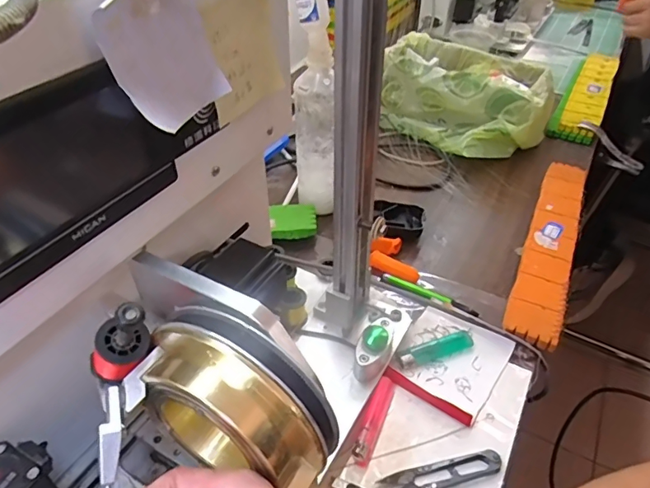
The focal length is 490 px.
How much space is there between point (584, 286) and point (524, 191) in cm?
72.9

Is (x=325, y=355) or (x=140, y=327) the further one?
(x=325, y=355)

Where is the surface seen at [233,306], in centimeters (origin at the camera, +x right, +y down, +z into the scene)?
(-4.8, 3.3, 25.7)

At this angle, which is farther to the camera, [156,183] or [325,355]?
[325,355]

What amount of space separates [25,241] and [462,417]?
366 mm

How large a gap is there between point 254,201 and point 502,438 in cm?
31.5

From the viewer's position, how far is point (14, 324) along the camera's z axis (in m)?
0.261

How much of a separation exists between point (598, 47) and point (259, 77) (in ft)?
3.438

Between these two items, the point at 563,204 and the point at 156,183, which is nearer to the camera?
the point at 156,183

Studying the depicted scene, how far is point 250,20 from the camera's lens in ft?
1.090

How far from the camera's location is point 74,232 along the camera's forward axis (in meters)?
0.262

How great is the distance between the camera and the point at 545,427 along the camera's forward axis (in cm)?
109.0

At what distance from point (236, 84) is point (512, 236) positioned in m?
0.419

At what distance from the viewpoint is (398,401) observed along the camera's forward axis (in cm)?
45.1

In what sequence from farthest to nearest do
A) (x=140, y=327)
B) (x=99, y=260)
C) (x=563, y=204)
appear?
1. (x=563, y=204)
2. (x=99, y=260)
3. (x=140, y=327)

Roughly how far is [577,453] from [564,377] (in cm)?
19.0

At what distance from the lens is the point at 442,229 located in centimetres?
63.0

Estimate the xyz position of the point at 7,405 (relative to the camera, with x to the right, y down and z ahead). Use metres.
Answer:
(-0.212, 0.108, 0.327)

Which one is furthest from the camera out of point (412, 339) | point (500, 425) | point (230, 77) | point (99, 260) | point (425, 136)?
point (425, 136)

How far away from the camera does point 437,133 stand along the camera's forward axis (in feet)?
2.520

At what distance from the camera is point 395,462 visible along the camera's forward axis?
1.333ft

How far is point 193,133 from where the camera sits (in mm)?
323

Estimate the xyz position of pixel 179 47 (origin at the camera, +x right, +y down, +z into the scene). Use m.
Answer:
(-0.084, -0.113, 0.281)
